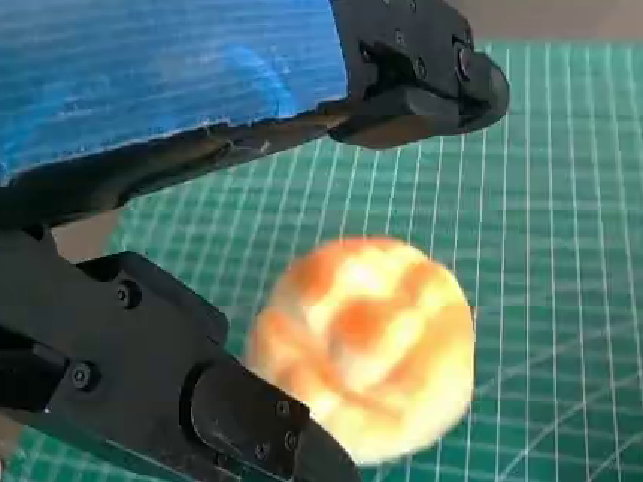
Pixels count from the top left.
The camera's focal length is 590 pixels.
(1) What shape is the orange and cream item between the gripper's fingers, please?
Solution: Roughly round.
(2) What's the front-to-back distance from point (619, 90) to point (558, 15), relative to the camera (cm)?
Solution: 100 centimetres
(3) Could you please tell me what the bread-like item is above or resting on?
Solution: A green mat with grid lines.
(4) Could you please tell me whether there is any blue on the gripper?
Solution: Yes, there is.
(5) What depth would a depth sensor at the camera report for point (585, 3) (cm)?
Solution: 130 centimetres
